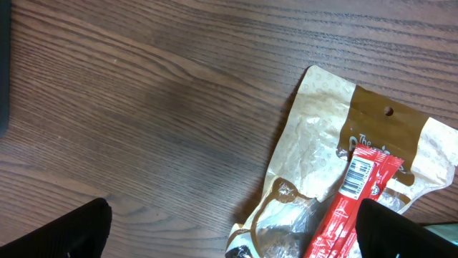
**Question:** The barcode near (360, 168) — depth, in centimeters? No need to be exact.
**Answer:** Maybe 18 centimeters.

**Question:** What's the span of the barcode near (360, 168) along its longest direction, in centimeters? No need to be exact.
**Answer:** Maybe 3 centimeters.

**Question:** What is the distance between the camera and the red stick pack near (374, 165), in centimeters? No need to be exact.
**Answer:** 18 centimeters or so.

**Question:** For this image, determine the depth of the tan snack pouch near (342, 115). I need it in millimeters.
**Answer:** Somewhere near 193 millimeters.

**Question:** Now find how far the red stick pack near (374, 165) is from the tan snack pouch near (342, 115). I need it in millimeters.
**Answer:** About 46 millimeters, straight-line.

